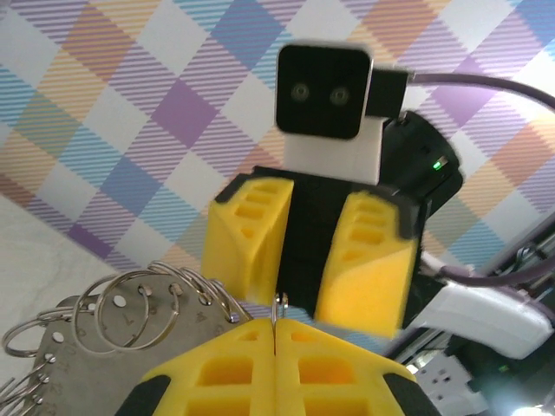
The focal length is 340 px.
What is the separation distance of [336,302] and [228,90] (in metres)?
0.555

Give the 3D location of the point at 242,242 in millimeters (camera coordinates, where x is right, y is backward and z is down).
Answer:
(-9, -104, 10)

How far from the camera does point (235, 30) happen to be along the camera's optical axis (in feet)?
1.819

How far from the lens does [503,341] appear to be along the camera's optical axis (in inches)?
13.56

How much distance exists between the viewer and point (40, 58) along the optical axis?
564mm

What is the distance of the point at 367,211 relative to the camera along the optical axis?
136mm

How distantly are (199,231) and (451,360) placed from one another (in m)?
0.474

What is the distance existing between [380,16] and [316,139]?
1.615 feet

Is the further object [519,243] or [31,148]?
[519,243]

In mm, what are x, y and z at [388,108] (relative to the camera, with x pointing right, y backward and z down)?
(53, -157, -46)

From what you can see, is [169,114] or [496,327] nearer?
[496,327]

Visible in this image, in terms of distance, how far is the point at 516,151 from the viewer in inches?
24.93

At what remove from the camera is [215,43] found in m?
0.561

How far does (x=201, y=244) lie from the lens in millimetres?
692

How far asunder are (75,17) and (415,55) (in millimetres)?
562

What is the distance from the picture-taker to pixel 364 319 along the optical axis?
0.099 m

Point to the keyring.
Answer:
[131,316]

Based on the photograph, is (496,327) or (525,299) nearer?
(496,327)
